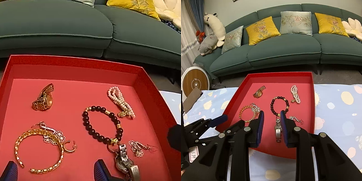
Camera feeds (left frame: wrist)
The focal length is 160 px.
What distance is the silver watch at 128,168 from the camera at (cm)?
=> The distance between the lens and the silver watch at 128,168 is 17.6 cm.
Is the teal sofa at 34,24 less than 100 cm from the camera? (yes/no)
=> Yes.
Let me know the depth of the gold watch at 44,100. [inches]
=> The gold watch at 44,100 appears at a camera distance of 8.9 in.
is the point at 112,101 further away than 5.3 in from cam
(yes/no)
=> Yes.
